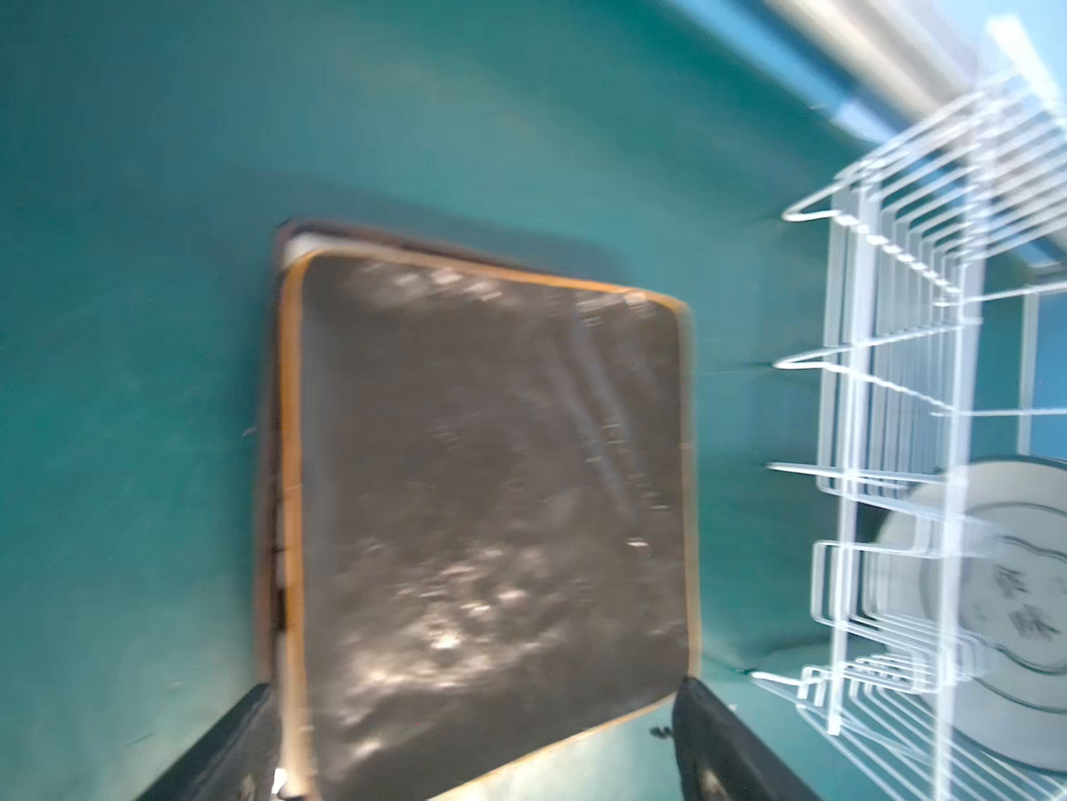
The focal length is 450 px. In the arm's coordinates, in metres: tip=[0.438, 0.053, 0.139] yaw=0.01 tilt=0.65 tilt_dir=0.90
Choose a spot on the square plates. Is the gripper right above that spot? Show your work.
Square plates: pixel (488, 528)
Spot straight below the gripper: (367, 588)
Error right in the picture ≈ 0.054 m
Error up in the picture ≈ 0.018 m
Picture right, in the arm's axes = (cos(yaw), sin(yaw)) = (cos(0.01), sin(0.01)) = (1.000, 0.010)
Picture up, in the arm's axes = (-sin(yaw), cos(yaw)) = (-0.010, 1.000)
Move = error right · picture right + error up · picture up = 0.054 · (1.000, 0.010) + 0.018 · (-0.010, 1.000) = (0.054, 0.019) m
New position = tip + move = (0.438, 0.053) + (0.054, 0.019) = (0.492, 0.072) m
Distance to move = √(0.054² + 0.019²) = 0.057 m
Lined up (within 0.02 m)? 0.057 ≥ 0.02, so no
